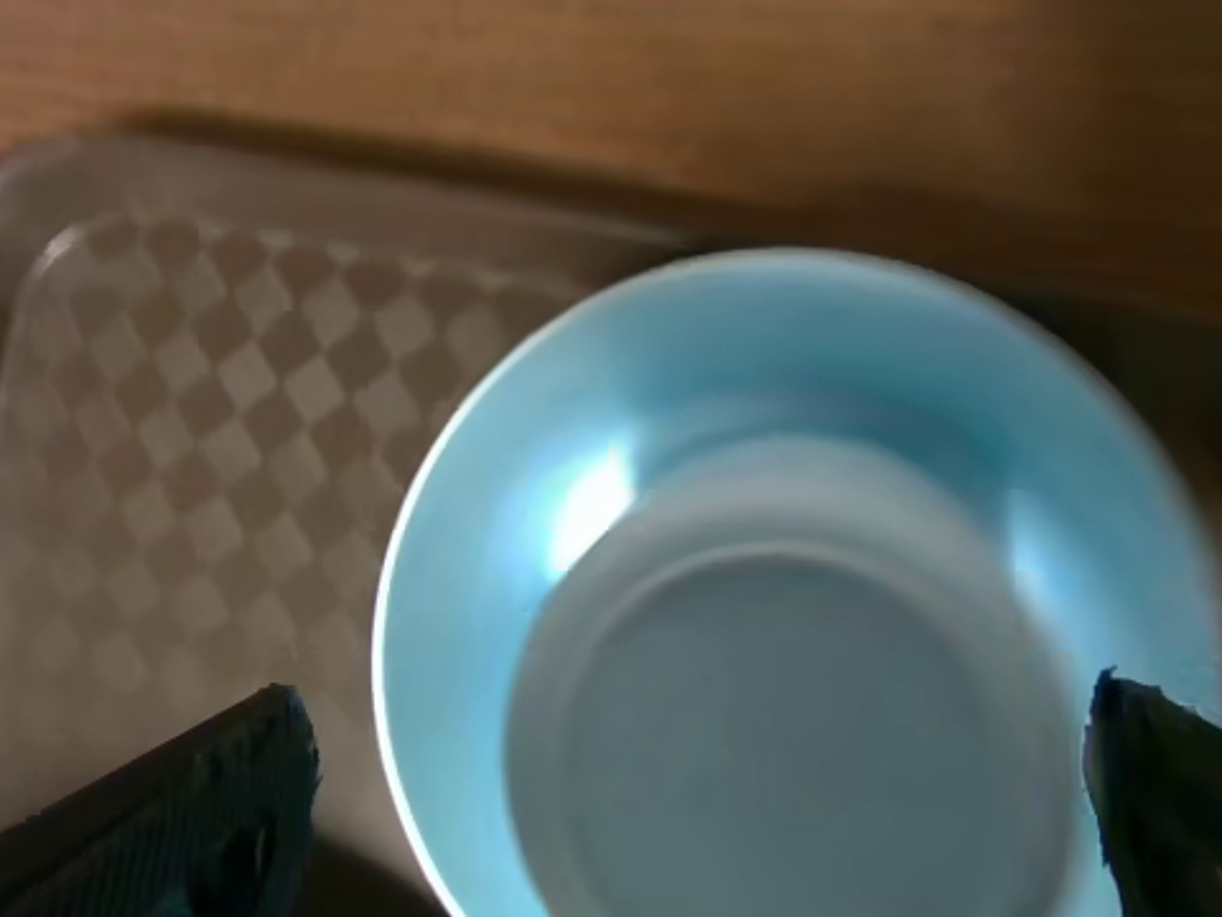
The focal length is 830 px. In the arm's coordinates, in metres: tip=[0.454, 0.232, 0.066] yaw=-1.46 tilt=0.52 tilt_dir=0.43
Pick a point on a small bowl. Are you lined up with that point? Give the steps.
Small bowl: at (798, 612)
Going straight down, the gripper lands at: (741, 660)
Error right in the image ≈ 0.011 m
Error up in the image ≈ 0.010 m
Image right, in the arm's axes = (cos(yaw), sin(yaw)) = (cos(-1.46), sin(-1.46)) = (0.111, -0.994)
Image up, in the arm's axes = (-sin(yaw), cos(yaw)) = (0.994, 0.111)
Move = error right × image right + error up × image up = 0.011 × (0.111, -0.994) + 0.010 × (0.994, 0.111) = (0.011, -0.010) m
Target = tip + move = (0.454, 0.232) + (0.011, -0.010) = (0.465, 0.222) m
Distance to move = √(0.011² + (-0.010)²) = 0.015 m
Lined up (within 0.02 m)? 0.015 < 0.02, so yes
